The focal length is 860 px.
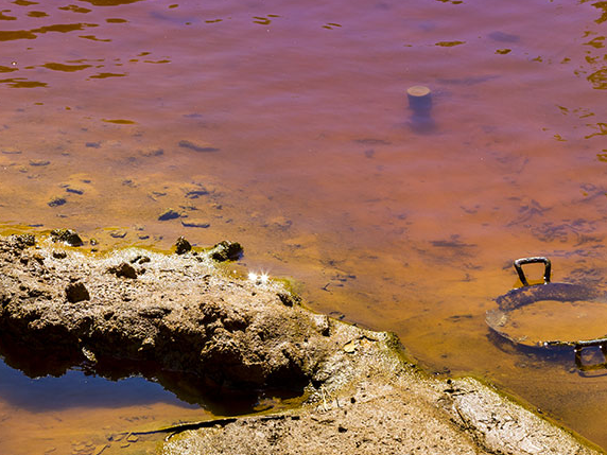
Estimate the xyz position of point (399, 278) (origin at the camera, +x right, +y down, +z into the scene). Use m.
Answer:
(0.54, 0.29, 4.95)

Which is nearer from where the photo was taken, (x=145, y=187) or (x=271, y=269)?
(x=271, y=269)

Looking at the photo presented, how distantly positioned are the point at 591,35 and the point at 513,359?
5199 millimetres

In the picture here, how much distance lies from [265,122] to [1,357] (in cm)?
340

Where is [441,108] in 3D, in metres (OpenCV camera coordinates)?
(1.10, -0.96, 7.15)

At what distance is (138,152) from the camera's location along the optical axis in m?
6.31

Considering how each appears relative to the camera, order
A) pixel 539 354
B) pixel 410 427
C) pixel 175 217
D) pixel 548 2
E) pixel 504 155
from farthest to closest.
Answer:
pixel 548 2
pixel 504 155
pixel 175 217
pixel 539 354
pixel 410 427

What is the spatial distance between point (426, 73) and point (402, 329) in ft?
12.6

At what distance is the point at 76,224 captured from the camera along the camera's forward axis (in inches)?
207

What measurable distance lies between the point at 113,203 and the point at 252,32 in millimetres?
3422

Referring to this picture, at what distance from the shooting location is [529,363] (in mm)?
4161

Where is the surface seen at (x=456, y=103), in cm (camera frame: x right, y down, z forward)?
(124, -101, 724)

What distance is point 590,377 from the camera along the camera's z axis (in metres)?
4.09

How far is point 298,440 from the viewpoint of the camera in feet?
11.4

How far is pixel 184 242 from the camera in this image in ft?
16.0

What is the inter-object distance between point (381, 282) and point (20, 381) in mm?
2059

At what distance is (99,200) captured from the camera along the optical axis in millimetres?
5602

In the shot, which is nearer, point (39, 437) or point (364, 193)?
point (39, 437)

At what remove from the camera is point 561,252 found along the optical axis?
17.2 ft

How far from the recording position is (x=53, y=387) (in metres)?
3.91

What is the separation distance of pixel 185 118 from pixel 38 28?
8.10 feet

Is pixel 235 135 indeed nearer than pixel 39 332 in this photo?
No

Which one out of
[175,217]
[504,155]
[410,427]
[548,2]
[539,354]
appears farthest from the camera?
[548,2]
